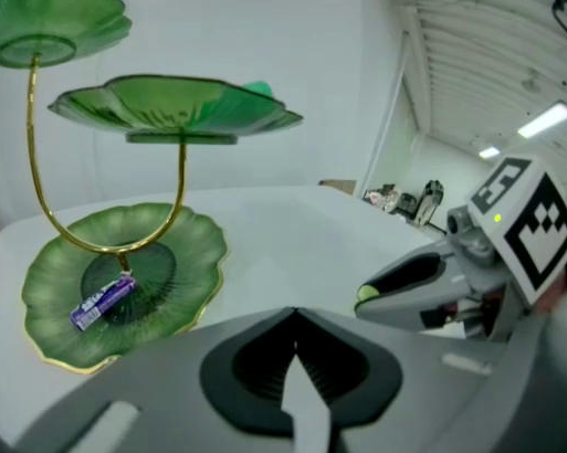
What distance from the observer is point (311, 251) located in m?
0.29

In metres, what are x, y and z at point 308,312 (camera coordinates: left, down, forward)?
(-0.016, 0.055, 0.099)

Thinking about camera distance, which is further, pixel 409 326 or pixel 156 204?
pixel 156 204

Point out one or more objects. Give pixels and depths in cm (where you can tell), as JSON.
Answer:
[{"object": "purple wrapped sweet", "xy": [102, 301]}, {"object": "green leaf-shaped tiered stand", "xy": [187, 251], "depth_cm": 19.9}]

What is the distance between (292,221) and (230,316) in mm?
251

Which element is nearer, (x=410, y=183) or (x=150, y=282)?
(x=150, y=282)

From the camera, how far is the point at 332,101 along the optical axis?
77.8cm

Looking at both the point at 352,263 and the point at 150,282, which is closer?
the point at 150,282

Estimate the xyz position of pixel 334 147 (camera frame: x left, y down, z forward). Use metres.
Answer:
(-0.329, -0.516, 1.001)

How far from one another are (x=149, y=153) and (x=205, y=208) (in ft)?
0.90

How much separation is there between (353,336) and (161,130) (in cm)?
15.0

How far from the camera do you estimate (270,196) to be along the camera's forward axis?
1.620 feet

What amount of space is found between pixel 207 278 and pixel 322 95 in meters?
0.95

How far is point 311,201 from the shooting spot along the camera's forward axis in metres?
0.52

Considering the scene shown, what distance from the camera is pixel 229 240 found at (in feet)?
0.90

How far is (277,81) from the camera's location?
0.53 m

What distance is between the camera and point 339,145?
1.03 metres

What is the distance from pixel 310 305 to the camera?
0.628 ft
